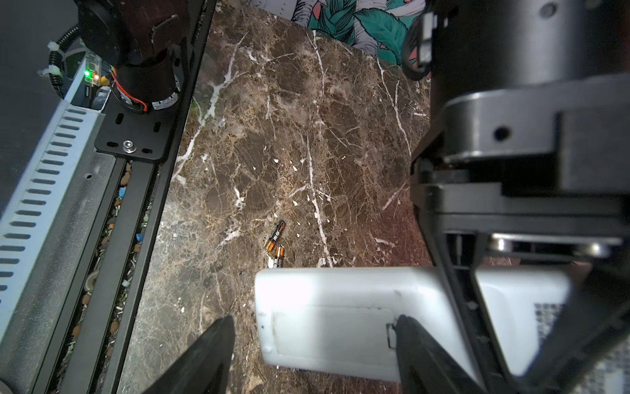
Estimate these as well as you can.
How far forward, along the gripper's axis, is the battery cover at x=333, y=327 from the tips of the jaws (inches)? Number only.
0.3

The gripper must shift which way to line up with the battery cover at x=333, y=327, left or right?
right

